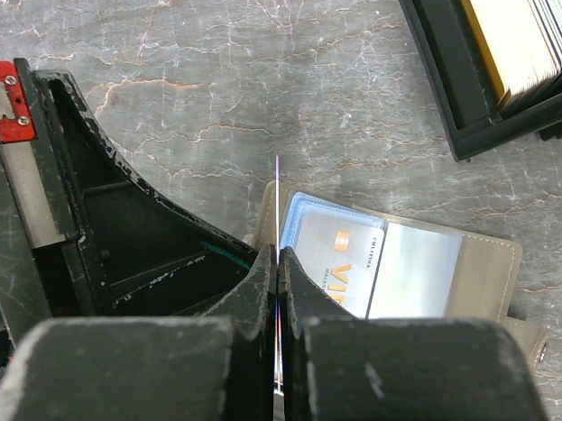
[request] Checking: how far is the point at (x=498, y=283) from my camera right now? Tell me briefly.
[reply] The distance from the camera to the point at (x=498, y=283) is 201 mm.
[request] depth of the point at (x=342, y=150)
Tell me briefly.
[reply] The point at (x=342, y=150) has a depth from the camera of 230 mm.
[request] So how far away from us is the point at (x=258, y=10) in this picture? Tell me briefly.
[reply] In this image, the depth of the point at (x=258, y=10) is roughly 253 mm.
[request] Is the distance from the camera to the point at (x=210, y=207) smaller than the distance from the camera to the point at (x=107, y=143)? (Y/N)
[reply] N
